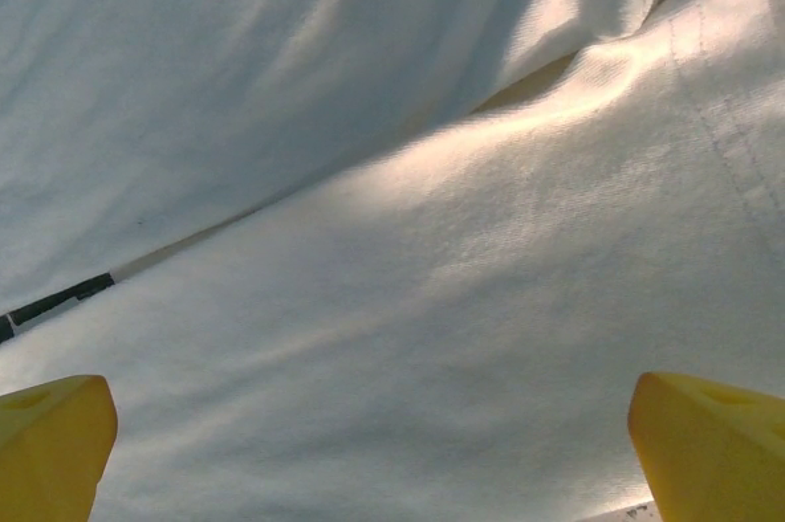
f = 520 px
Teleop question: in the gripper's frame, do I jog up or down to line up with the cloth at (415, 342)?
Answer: Down
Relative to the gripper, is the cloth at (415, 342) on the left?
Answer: No
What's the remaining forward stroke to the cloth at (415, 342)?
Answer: 47 millimetres
